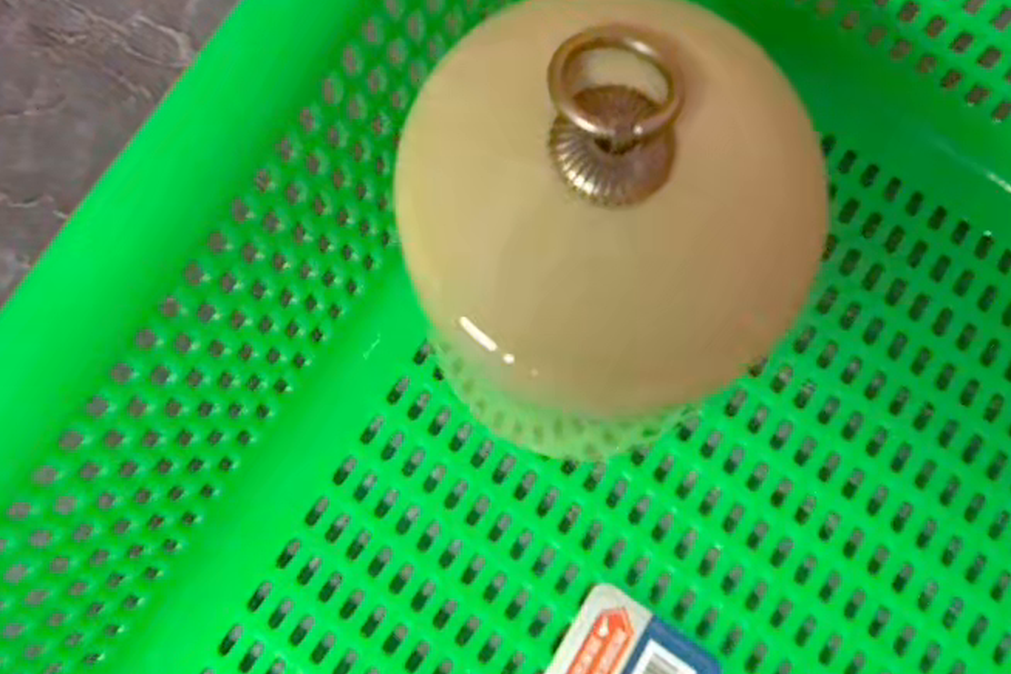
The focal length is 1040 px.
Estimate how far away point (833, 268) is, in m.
0.28
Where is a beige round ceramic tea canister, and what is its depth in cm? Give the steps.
Pixel: (609, 147)
Edge pixels: (480, 27), (723, 385)
Size in pixels = sqrt((723 - 480)^2 + (385 - 27)^2) = 433 px
True size: about 7.8 cm
Depth = focal length * true size / size in pixels = 1040 * 7.8 / 433 = 18.7 cm
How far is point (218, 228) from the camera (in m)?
0.20
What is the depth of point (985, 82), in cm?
26.3
